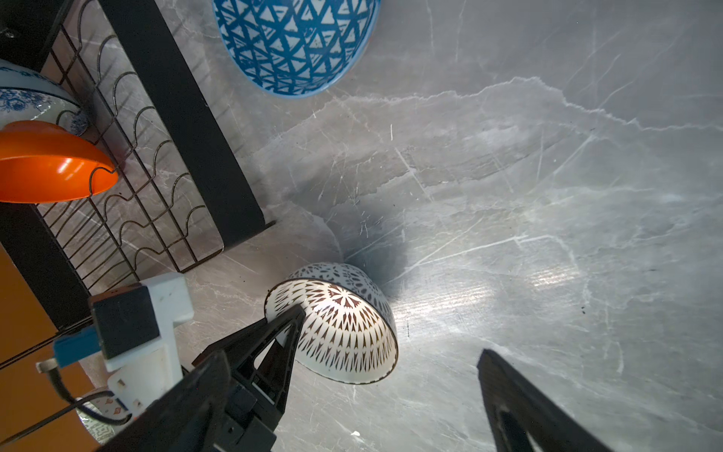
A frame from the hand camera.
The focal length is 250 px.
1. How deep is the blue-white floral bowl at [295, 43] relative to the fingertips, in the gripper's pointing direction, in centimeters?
17.5cm
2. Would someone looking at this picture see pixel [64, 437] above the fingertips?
no
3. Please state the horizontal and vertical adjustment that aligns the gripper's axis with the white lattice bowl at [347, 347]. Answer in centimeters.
left by 0.3cm, then down by 12.5cm
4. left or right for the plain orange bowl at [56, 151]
left
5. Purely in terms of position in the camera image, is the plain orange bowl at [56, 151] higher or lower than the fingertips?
higher
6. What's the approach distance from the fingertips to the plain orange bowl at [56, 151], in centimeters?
19.2cm
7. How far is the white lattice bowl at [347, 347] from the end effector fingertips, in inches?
6.4in
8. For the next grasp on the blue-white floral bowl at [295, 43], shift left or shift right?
left
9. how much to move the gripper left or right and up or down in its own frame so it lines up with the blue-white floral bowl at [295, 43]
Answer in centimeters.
left by 4.3cm, then up by 11.4cm
